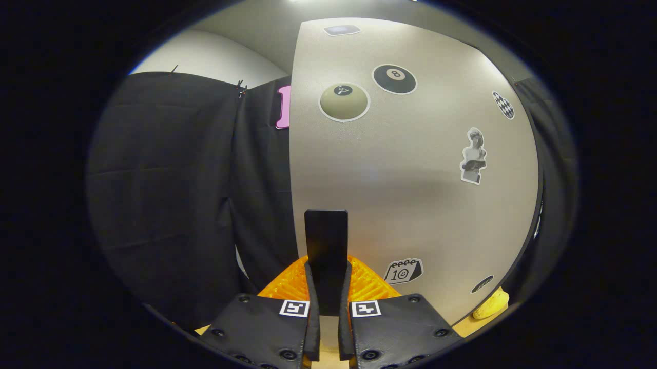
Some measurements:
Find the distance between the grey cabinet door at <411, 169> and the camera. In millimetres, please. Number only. 122
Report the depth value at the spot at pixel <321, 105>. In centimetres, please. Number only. 12.6
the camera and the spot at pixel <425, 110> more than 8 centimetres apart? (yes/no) yes
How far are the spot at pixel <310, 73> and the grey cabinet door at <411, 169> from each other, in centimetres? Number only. 14.3
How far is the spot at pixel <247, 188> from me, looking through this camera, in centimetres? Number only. 46.4
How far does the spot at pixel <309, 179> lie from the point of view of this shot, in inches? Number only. 5.3
